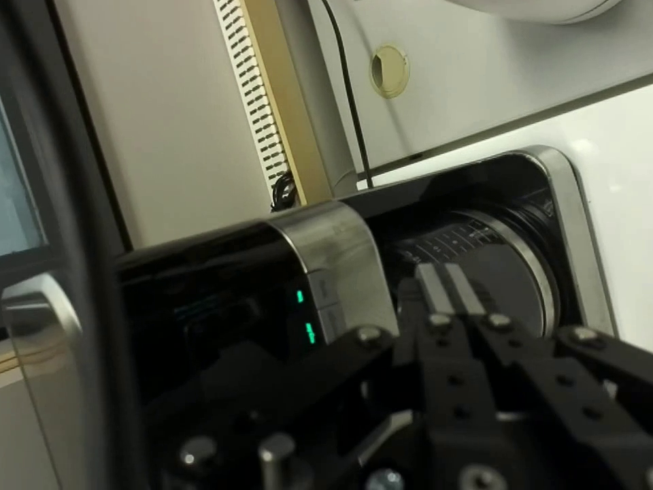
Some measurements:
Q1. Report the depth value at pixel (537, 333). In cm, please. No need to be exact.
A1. 33 centimeters

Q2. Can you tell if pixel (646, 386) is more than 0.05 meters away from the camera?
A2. Yep

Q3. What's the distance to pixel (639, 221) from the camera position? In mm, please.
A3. 352 millimeters

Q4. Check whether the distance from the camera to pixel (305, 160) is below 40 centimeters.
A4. Nope

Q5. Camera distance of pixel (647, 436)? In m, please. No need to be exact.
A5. 0.08 meters

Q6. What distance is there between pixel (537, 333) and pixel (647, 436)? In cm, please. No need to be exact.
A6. 27 centimeters

